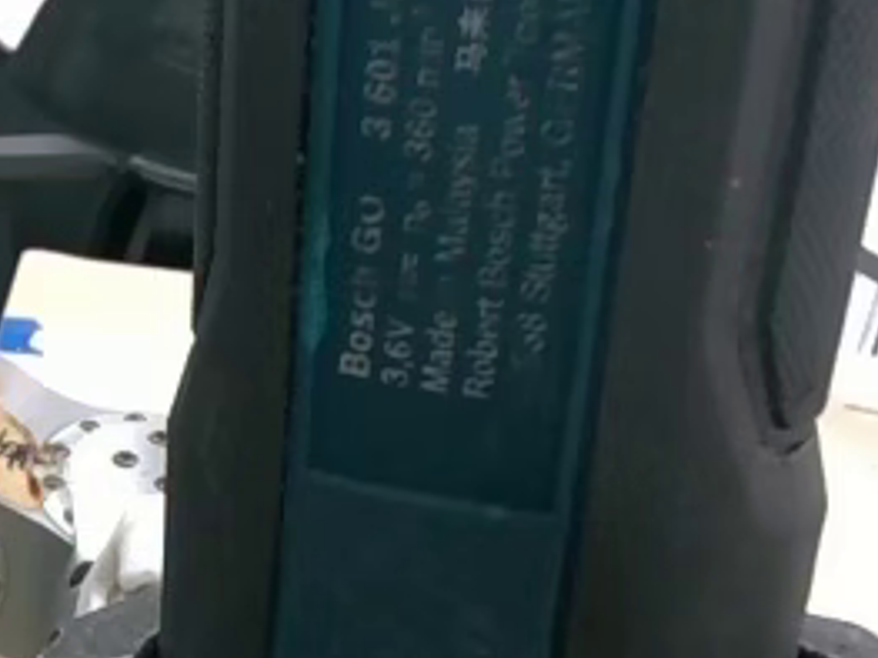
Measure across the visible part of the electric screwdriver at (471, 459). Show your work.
True size ≈ 3.4 cm
Endpoints: (176, 440), (819, 482)
Apparent size = √((819 - 176)² + (482 - 440)²) = 644 px
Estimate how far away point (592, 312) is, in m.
0.060
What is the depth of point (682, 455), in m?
0.063
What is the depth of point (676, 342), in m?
0.061
